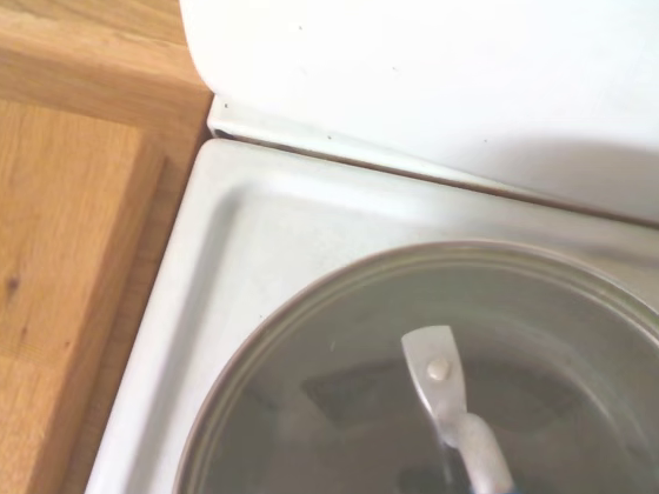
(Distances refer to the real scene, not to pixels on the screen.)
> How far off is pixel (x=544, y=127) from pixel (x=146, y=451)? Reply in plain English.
Close to 20.3 cm.
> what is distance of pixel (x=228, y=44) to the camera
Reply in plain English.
27.8 cm.
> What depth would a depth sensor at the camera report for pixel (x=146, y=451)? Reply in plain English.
Approximately 29.2 cm.
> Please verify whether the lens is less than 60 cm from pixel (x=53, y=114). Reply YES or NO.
YES
